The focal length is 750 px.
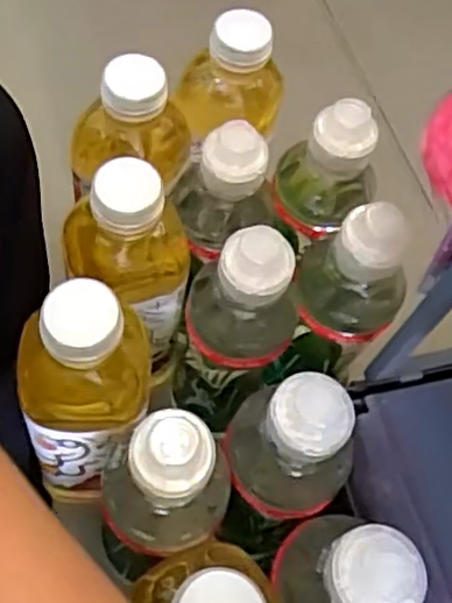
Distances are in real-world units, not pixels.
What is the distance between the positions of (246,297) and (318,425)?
0.084 meters

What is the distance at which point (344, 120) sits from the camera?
44.6 centimetres

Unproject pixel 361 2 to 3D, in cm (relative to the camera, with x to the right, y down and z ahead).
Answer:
(16.4, -36.1, 87.8)

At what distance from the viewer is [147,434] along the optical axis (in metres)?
0.342

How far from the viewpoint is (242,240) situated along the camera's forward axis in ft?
1.309

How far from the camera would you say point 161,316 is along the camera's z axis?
47.3cm

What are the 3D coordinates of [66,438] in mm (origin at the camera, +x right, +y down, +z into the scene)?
(-88, 74, 415)

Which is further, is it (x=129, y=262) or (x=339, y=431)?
(x=129, y=262)

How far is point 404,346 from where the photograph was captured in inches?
16.06

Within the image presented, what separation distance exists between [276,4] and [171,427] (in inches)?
24.23

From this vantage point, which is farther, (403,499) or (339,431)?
(403,499)

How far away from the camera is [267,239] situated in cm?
39.5

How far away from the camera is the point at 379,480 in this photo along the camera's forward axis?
43.0 cm

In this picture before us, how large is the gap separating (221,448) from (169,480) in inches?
3.39

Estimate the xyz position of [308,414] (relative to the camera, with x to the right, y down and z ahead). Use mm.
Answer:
(38, 52, 360)

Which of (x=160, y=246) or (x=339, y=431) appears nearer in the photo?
(x=339, y=431)

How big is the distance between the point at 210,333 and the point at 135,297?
5.0 centimetres

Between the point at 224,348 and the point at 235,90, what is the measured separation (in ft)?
0.581

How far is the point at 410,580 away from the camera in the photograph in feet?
1.091

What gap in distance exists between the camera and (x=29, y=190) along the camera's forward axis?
415mm

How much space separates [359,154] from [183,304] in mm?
144
